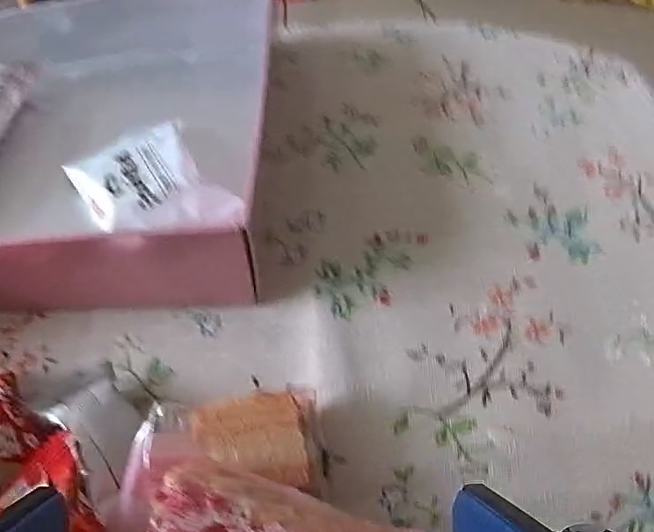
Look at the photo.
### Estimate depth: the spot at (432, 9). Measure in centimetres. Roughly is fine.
It's 100 cm away.

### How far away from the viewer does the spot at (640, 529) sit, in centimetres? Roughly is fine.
It's 19 cm away.

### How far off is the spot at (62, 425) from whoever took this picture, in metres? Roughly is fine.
0.20 m, roughly.

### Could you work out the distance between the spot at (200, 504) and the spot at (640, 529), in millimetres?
Approximately 142 mm.

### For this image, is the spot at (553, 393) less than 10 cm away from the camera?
Nope.

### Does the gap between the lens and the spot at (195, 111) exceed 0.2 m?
Yep.

